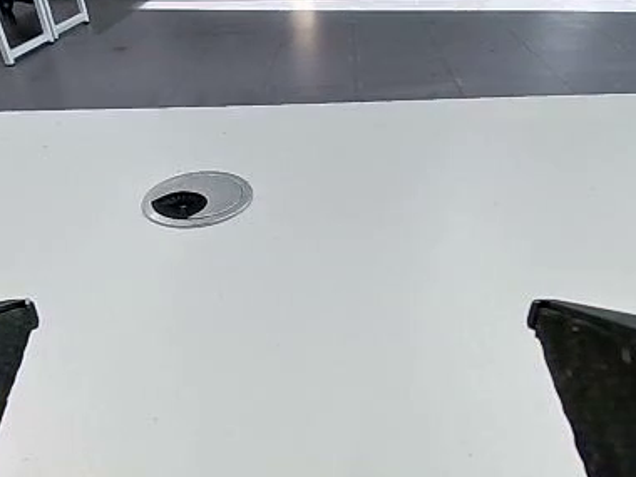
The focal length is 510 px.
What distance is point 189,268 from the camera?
0.743ft

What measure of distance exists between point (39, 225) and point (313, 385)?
7.19 inches

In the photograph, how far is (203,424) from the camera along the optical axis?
0.536 feet

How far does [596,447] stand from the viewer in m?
0.08

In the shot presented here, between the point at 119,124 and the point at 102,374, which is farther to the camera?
the point at 119,124

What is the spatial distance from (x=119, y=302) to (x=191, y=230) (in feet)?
0.18

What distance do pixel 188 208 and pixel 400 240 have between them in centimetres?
11.3

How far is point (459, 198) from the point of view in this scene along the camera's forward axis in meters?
0.27

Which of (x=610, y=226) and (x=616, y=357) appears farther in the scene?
(x=610, y=226)

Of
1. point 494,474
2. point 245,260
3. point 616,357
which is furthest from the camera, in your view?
point 245,260

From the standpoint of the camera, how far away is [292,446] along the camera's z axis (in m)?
0.16

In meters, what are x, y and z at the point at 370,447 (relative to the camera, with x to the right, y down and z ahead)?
(0.016, 0.065, 0.153)

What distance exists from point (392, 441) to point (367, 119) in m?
0.24

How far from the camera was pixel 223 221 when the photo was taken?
256 millimetres

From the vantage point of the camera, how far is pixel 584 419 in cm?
8.3

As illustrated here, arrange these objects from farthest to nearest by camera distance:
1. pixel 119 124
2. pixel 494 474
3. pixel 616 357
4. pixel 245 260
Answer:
pixel 119 124, pixel 245 260, pixel 494 474, pixel 616 357

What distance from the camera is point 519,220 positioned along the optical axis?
9.94 inches

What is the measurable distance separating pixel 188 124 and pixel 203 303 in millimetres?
181

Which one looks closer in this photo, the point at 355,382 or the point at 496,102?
the point at 355,382

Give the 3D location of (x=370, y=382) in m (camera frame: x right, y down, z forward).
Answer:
(0.018, 0.051, 0.176)

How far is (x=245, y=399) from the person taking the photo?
168mm

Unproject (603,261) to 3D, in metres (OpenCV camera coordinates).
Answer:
(0.125, 0.011, 0.232)

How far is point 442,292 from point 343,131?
0.523 feet
